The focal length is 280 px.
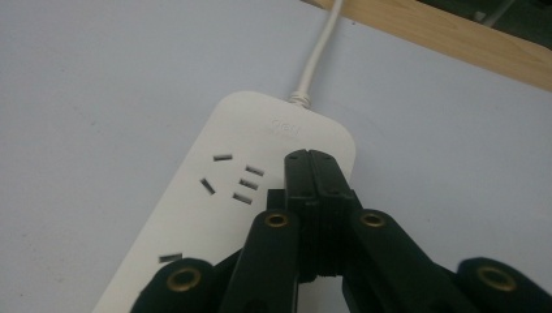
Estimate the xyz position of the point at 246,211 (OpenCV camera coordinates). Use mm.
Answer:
(-12, 23, 116)

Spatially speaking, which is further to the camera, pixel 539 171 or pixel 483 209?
pixel 539 171

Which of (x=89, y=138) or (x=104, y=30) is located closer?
(x=89, y=138)

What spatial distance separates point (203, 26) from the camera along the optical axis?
0.688ft

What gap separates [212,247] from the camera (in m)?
0.107

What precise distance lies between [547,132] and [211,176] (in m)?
0.246

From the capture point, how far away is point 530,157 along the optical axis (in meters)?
0.194

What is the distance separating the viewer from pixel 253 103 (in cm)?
14.7

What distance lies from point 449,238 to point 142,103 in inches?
7.57

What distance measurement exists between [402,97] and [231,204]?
154mm

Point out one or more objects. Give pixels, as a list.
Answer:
- power strip (261,189)

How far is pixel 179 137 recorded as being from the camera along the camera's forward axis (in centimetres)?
16.1

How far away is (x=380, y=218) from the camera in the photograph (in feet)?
0.233

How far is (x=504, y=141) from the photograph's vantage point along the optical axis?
0.197m

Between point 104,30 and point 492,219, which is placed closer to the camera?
point 492,219

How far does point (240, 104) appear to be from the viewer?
0.146m

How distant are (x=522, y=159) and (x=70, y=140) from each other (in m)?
0.281

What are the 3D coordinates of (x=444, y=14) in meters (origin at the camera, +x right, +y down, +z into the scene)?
(0.177, -0.147, 0.293)
